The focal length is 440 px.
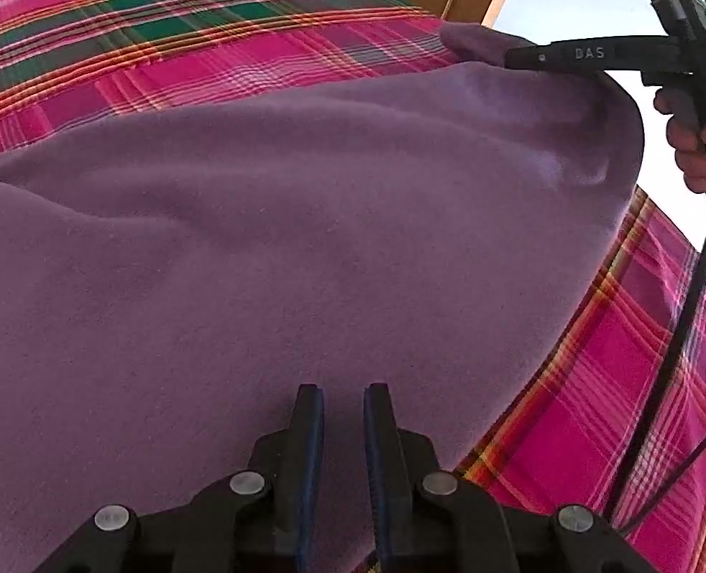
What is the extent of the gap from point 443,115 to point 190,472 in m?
0.205

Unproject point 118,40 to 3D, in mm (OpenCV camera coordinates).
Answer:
(-157, -165, 232)

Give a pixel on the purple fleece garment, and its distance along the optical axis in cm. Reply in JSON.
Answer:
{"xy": [121, 267], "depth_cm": 13.1}

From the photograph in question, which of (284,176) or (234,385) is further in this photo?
(284,176)

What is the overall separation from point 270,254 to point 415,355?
60mm

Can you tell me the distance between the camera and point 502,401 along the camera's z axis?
14.9 cm

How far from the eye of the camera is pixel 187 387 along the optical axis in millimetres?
120

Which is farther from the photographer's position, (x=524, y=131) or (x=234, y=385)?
(x=524, y=131)

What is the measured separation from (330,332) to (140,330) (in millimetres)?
61

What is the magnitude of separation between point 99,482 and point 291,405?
2.41 inches

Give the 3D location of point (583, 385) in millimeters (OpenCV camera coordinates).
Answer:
(97, 42, 165)

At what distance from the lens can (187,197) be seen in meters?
0.150

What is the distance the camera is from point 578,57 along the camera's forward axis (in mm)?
207

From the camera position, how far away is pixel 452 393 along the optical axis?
143 millimetres

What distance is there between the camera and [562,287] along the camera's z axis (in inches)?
7.23

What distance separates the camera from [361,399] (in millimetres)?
133

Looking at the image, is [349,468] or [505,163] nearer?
[349,468]

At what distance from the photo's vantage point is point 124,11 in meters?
0.262
